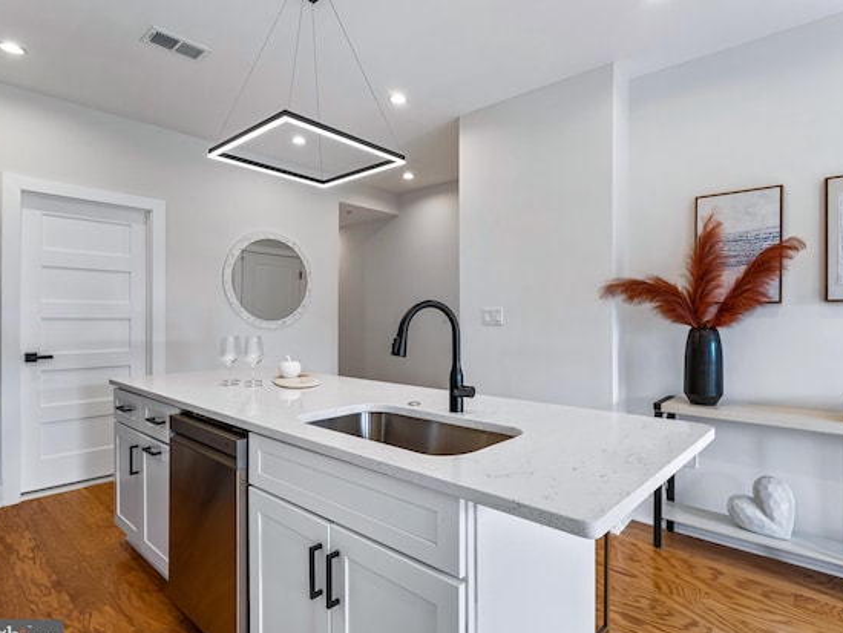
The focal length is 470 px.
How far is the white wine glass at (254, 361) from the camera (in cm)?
231.4
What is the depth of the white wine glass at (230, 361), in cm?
229.6
